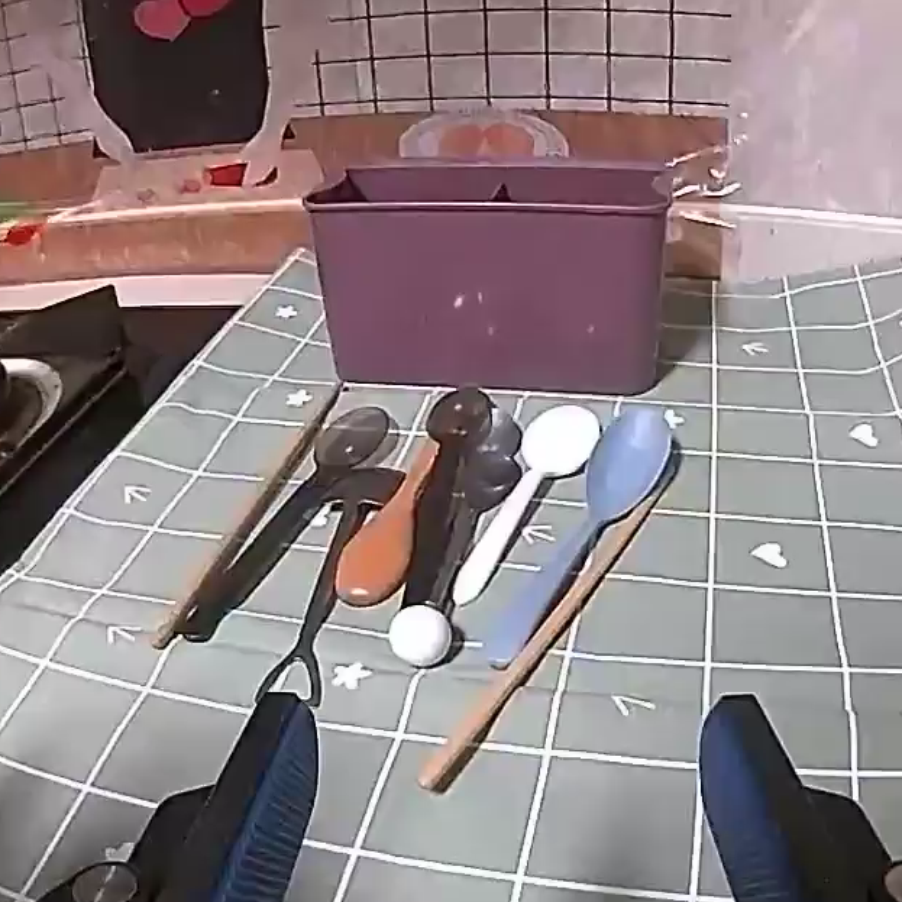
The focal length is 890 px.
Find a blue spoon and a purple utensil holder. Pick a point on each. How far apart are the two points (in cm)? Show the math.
Blue spoon: pixel (636, 449), depth ≈ 39.6 cm
Purple utensil holder: pixel (498, 272), depth ≈ 44.2 cm
Offset in the image plane ≈ 11.0 cm
Depth offset = 44.2 - 39.6 = 4.6 cm
Distance = √(offset in the image plane² + depth offset²) = √(11.0² + 4.6²) = 11.9 cm
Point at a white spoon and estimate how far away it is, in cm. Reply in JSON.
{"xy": [563, 436], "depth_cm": 42.0}
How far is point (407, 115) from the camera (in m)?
0.582
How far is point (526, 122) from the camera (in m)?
0.571
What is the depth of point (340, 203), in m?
0.481
